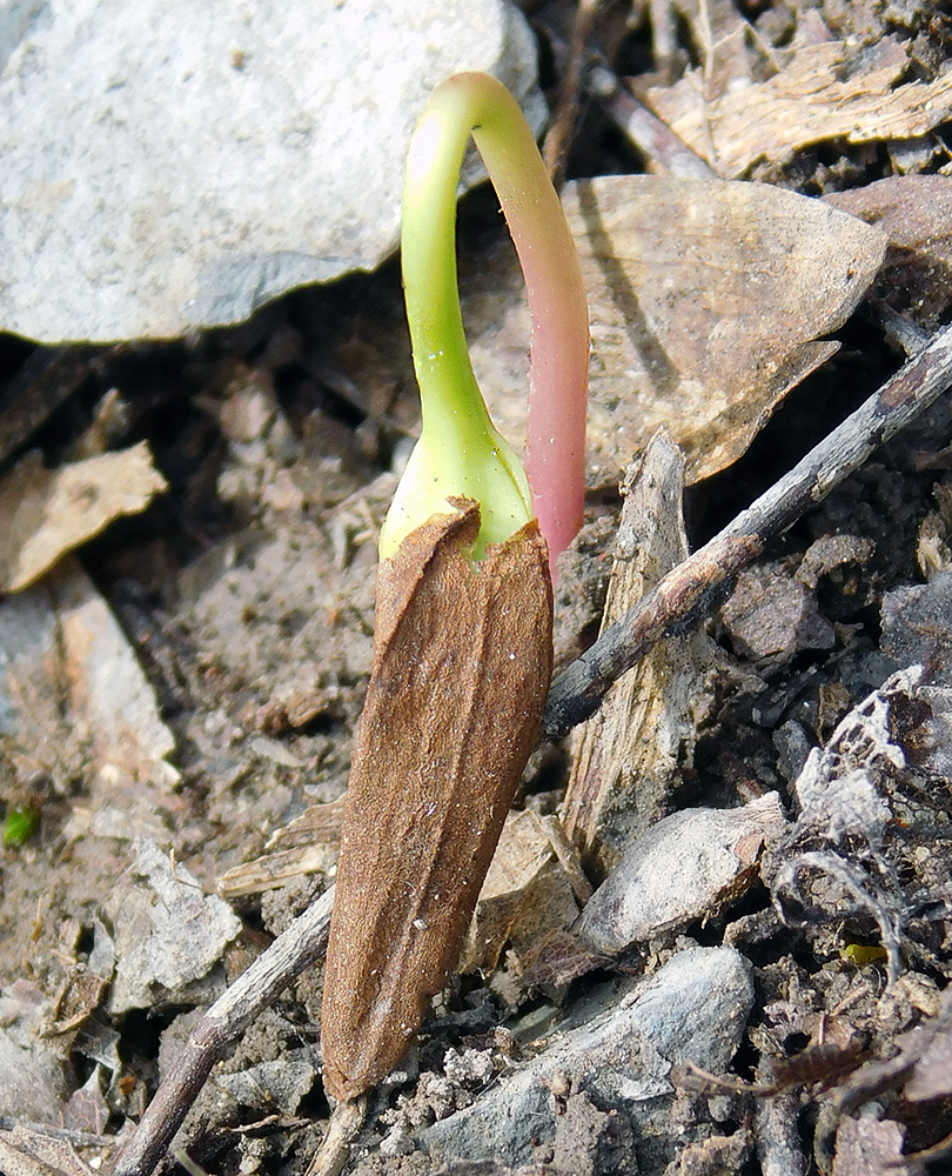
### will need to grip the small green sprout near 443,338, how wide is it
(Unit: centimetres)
0.5

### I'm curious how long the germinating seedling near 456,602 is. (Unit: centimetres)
2.8

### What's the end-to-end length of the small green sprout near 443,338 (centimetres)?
1.4

